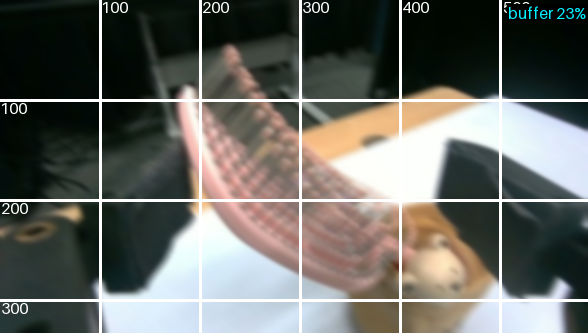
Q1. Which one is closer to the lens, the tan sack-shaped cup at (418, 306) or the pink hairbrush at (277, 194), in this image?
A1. pink hairbrush

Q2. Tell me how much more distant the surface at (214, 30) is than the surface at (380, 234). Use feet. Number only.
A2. 4.7

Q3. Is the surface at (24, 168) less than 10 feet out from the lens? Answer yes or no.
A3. Yes.

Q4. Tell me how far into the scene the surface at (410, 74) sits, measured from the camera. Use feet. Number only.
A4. 4.5

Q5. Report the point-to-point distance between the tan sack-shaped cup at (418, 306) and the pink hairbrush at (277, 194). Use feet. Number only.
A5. 0.4

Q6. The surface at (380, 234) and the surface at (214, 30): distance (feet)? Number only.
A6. 5.4

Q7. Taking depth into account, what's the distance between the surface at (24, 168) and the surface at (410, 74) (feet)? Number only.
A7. 5.9

